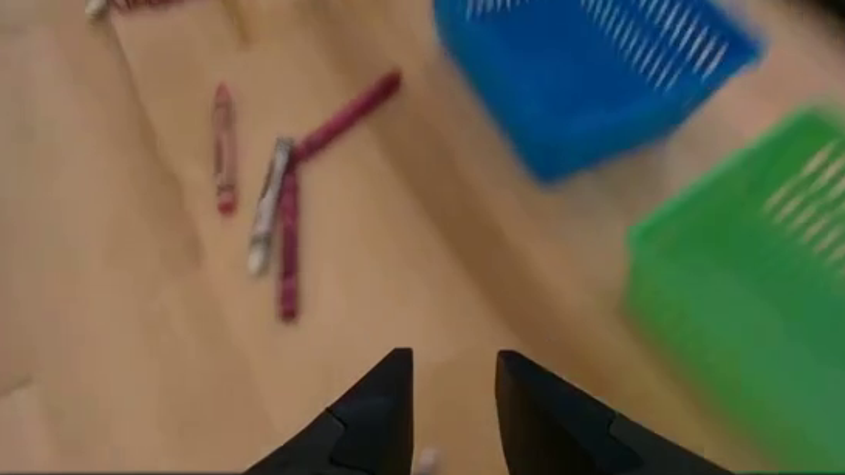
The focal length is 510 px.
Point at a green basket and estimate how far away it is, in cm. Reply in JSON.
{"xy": [766, 287], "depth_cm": 23.1}
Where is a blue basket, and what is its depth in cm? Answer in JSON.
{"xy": [590, 71], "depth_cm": 29.4}
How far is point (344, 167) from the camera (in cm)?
27.8
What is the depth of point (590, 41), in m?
0.304
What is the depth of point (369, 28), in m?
0.323
